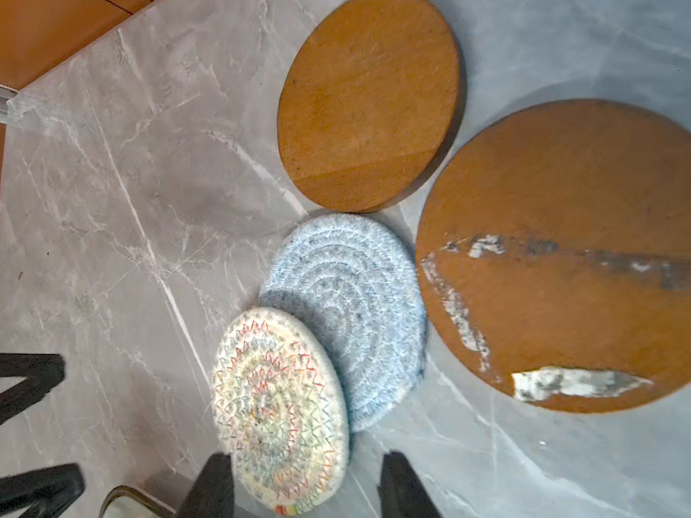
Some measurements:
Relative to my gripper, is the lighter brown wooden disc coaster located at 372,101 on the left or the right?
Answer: I'd say right.
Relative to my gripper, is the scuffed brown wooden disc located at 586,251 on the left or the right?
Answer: I'd say right.
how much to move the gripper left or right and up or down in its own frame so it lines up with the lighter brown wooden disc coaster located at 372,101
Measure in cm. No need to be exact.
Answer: Move the gripper 3 centimeters to the right and 5 centimeters up.
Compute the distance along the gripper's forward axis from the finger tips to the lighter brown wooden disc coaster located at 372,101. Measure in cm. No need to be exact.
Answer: Approx. 16 centimeters.
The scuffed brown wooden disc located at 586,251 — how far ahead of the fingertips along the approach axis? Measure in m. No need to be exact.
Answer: It's 0.07 meters.
